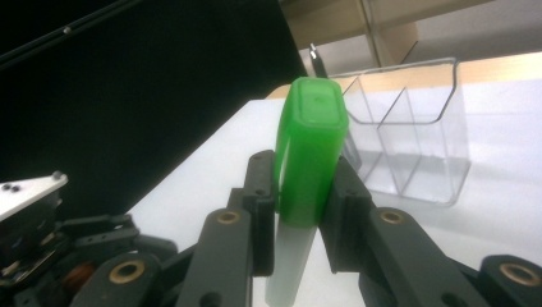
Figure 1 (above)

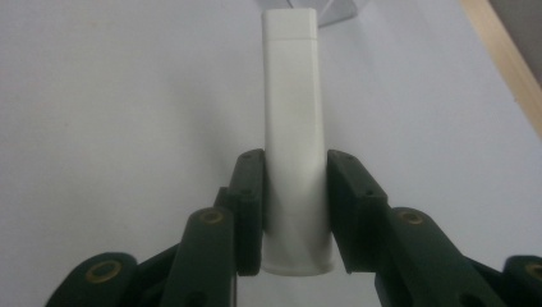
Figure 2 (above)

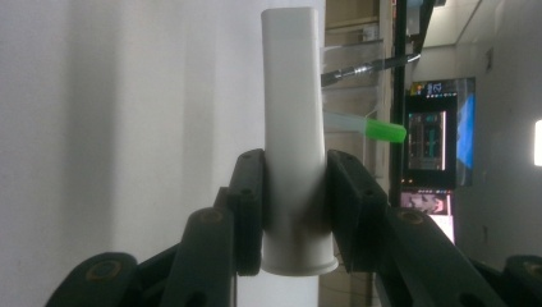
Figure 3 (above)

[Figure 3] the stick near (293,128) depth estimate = 0.08 m
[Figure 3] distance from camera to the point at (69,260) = 0.10 m
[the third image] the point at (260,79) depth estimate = 0.25 m
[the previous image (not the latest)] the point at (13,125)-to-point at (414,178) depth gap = 0.07 m
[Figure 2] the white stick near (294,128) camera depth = 0.09 m
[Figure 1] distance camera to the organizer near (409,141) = 0.20 m
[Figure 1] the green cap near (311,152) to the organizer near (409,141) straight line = 0.16 m
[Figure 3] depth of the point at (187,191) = 0.16 m
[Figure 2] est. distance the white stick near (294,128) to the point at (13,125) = 0.14 m
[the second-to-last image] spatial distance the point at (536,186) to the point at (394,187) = 0.16 m
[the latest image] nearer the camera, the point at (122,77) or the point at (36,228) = the point at (36,228)
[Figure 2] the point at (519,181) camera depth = 0.24 m
